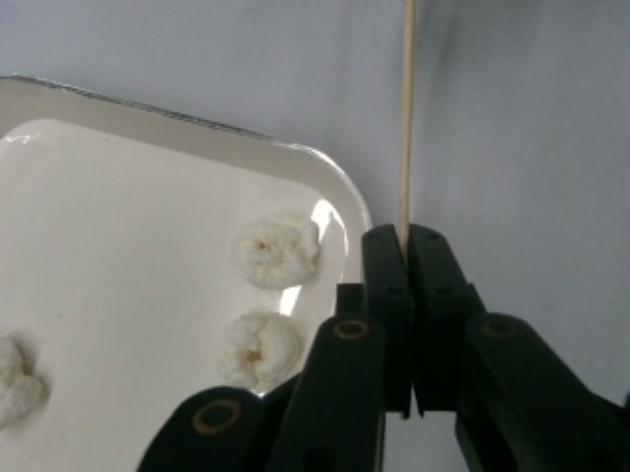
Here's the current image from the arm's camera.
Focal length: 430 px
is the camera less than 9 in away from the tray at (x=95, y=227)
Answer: yes
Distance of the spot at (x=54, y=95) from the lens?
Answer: The spot at (x=54, y=95) sits about 5.6 in away.
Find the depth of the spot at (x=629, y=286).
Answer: About 4.6 in.
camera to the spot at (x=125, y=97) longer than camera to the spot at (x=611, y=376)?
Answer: yes
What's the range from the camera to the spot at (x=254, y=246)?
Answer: It's roughly 5.2 in from the lens.
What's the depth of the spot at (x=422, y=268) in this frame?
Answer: Approximately 3.3 in.
